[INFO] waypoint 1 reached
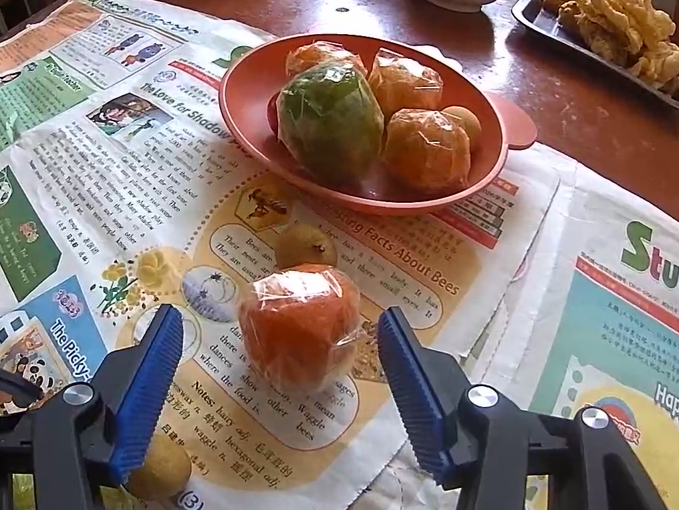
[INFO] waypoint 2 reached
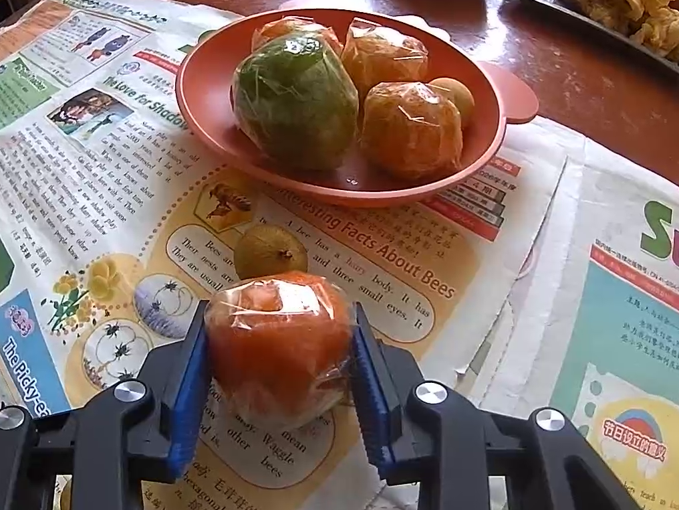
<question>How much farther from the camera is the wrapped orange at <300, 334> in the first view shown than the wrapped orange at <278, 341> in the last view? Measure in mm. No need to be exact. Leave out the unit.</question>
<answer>23</answer>
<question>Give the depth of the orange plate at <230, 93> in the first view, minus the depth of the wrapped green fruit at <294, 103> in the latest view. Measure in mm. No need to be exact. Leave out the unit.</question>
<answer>82</answer>
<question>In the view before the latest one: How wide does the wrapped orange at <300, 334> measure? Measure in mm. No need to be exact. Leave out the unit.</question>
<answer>37</answer>
